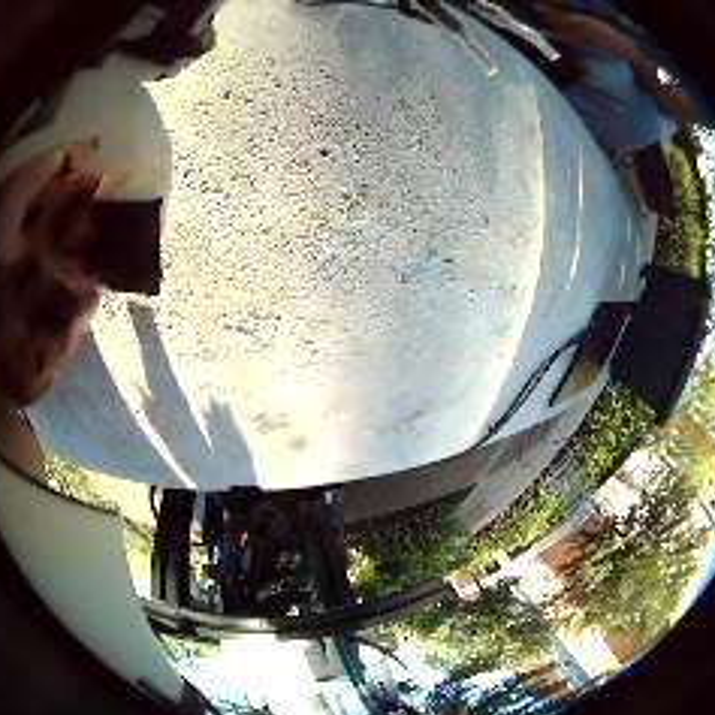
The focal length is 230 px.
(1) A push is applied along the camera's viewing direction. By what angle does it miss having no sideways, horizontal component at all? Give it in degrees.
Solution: 37°
